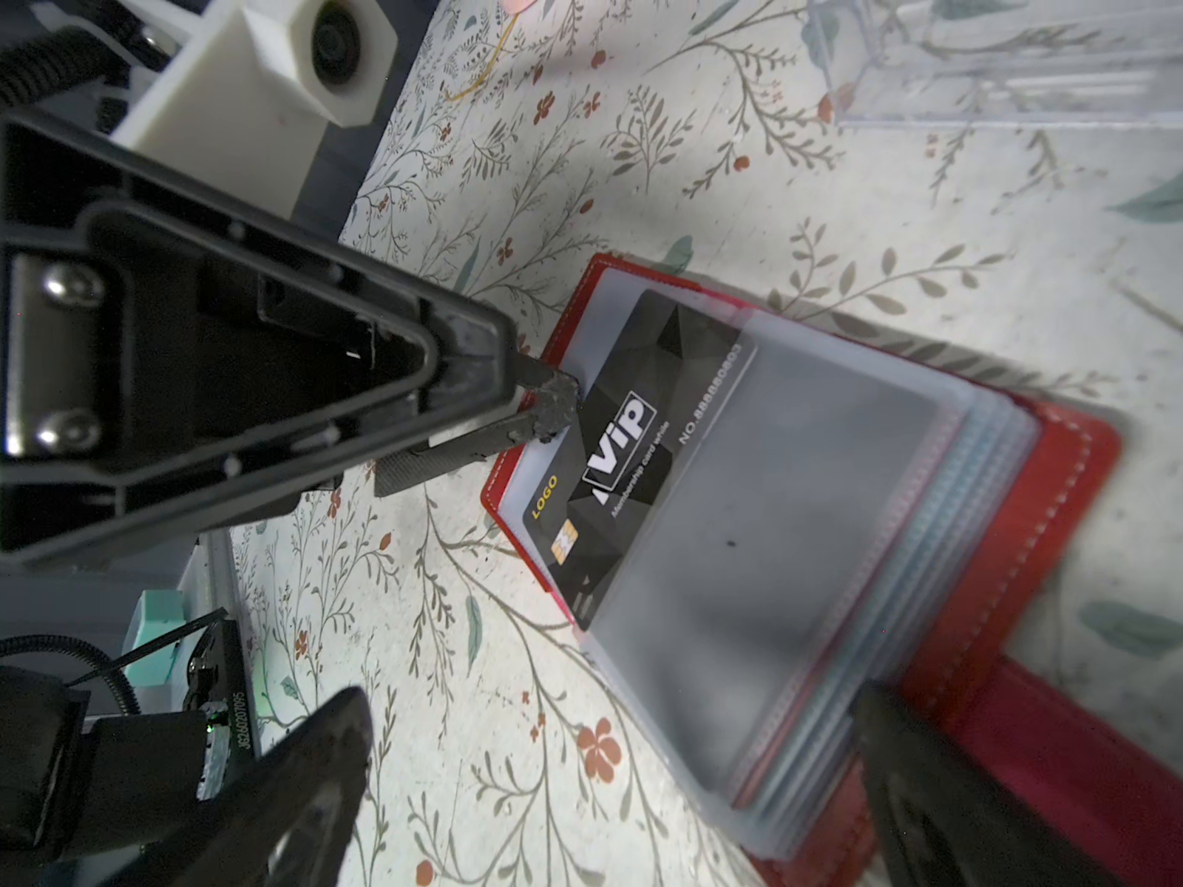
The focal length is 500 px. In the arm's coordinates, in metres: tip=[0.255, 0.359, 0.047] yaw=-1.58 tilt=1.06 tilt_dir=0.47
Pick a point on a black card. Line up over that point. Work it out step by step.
Black card: at (676, 361)
Spot straight below the gripper: (718, 710)
Offset right in the picture ≈ 0.007 m (measured parallel to the ground, though from here the point appears left of the landing spot)
Offset up in the picture ≈ 0.078 m
Picture right, in the arm's axes = (cos(yaw), sin(yaw)) = (cos(-1.58), sin(-1.58)) = (-0.009, -1.000)
Picture up, in the arm's axes = (-sin(yaw), cos(yaw)) = (1.000, -0.009)
Move = offset right × picture right + offset up × picture up = 0.007 × (-0.009, -1.000) + 0.078 × (1.000, -0.009) = (0.078, -0.008) m
New position = tip + move = (0.255, 0.359) + (0.078, -0.008) = (0.333, 0.351) m
Length of the move = √(0.078² + (-0.008)²) = 0.078 m
Lined up before the move (within 0.02 m)? 0.078 ≥ 0.02, so no
